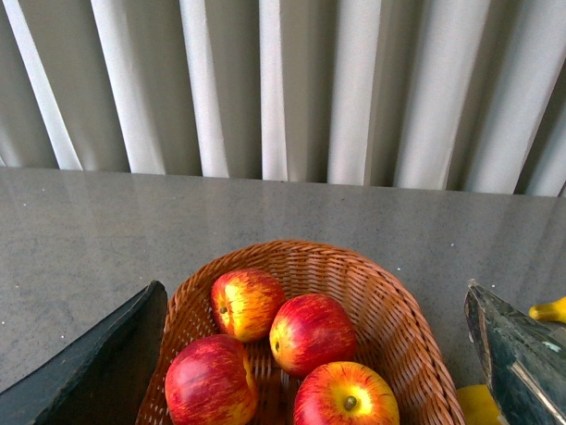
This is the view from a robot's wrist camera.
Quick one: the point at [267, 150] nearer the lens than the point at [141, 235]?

no

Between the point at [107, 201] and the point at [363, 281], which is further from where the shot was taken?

The point at [107, 201] is farther.

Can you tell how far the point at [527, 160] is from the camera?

66.3 centimetres or so.

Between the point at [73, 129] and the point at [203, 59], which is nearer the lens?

Closer: the point at [203, 59]

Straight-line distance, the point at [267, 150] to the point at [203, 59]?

Looks like 18.8 centimetres.

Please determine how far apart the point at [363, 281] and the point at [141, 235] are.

That's roughly 35.1 centimetres.

